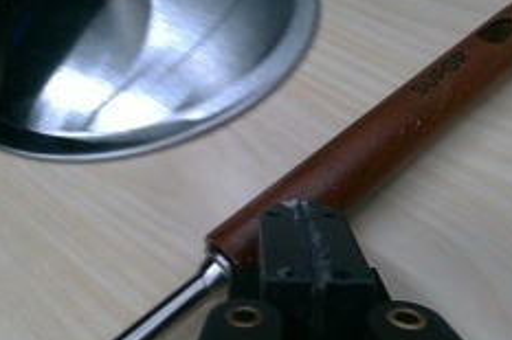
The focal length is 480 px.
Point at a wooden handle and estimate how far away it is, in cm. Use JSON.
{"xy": [348, 167], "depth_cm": 10.5}
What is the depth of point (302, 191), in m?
0.103
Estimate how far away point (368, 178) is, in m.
0.119
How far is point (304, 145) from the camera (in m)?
0.143
